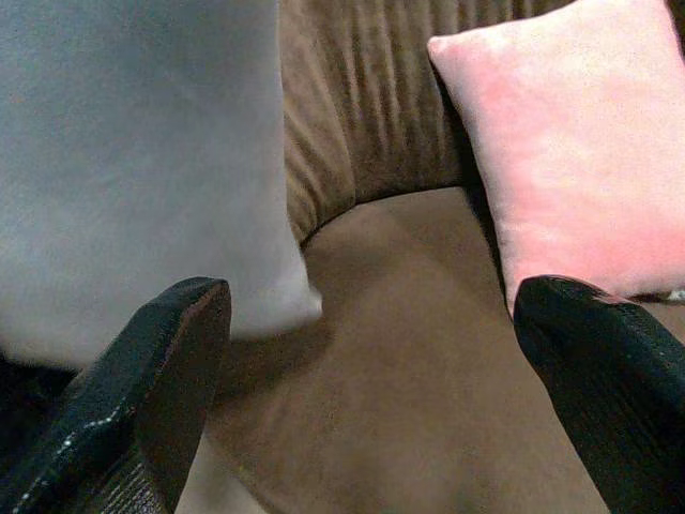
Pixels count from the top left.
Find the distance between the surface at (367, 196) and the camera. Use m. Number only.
0.646
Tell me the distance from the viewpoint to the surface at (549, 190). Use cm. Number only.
43.2
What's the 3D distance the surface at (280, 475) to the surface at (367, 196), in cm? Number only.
39.5
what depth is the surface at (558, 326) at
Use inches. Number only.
3.3
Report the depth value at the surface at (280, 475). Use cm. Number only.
39.1
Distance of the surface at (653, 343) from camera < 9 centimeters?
Yes.
